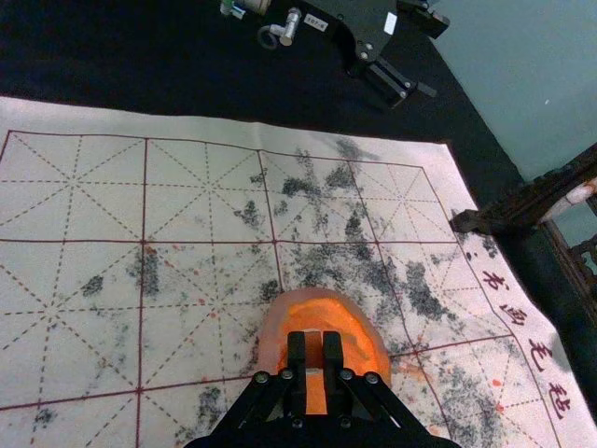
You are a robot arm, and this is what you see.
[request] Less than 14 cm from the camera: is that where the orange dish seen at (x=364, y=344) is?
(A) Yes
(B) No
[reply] (B)
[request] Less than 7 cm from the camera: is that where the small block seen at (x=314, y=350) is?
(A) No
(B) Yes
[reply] (A)
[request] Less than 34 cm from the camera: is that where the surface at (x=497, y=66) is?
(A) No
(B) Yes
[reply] (A)
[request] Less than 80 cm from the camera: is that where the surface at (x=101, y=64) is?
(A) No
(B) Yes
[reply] (B)
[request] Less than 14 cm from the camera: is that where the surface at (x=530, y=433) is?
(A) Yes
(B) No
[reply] (B)
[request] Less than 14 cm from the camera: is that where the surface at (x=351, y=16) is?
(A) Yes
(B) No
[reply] (B)
